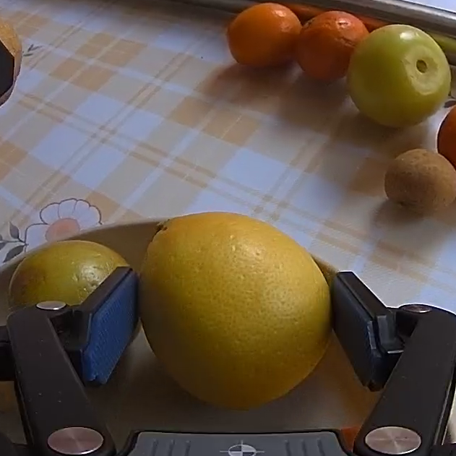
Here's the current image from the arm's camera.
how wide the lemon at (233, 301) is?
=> Around 4.6 cm.
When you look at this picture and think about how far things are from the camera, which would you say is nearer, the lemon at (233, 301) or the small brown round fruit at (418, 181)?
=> The lemon.
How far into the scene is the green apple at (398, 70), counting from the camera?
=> Around 22.1 cm.
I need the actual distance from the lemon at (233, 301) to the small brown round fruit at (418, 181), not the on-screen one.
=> Around 11.1 cm.
